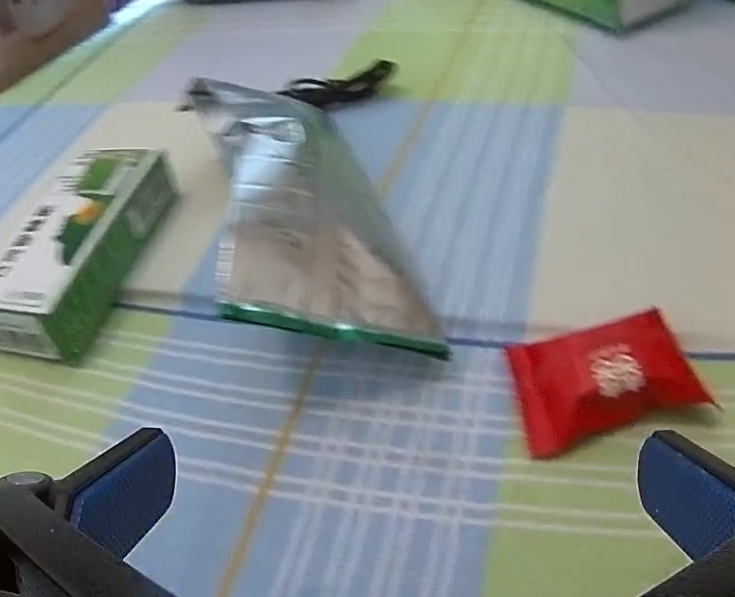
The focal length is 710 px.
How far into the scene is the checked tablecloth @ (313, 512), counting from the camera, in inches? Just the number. 8.9
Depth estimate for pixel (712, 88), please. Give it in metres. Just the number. 0.376
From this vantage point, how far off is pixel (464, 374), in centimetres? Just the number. 25.8
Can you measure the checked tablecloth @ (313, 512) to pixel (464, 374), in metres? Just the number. 0.075
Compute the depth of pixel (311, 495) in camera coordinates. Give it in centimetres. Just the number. 23.1
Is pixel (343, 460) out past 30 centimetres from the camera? Nope
